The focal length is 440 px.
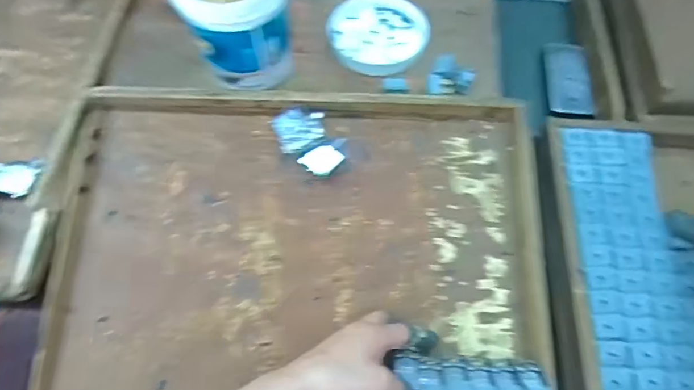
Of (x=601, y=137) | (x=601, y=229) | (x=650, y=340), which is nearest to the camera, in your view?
(x=650, y=340)

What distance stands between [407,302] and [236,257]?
7.35 inches

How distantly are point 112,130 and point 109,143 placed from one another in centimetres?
1.6

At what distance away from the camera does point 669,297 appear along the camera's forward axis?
404 millimetres

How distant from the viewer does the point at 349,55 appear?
574 millimetres

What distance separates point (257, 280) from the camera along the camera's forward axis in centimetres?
46.0

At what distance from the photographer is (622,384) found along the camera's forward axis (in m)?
0.375

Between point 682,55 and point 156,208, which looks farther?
point 682,55

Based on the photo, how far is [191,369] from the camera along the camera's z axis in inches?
17.18

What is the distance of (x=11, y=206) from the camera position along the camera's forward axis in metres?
0.496

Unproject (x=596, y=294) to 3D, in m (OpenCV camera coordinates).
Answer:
(0.242, 0.096, 0.404)

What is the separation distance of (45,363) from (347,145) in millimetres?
368

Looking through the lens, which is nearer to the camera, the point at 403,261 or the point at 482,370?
the point at 482,370

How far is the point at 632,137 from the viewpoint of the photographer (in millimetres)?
475

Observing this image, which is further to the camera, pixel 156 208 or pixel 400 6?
pixel 400 6

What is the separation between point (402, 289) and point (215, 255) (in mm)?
201

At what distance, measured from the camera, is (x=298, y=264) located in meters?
0.463

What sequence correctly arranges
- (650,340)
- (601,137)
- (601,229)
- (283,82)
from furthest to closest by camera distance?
(283,82) → (601,137) → (601,229) → (650,340)

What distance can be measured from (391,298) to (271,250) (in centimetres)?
13.8

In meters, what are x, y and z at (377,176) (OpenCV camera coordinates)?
(0.034, -0.020, 0.480)

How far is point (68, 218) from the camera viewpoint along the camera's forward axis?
18.70 inches

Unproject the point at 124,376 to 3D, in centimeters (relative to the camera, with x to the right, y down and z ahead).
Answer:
(-21.4, 17.5, 43.0)

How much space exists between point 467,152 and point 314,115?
17.9 centimetres
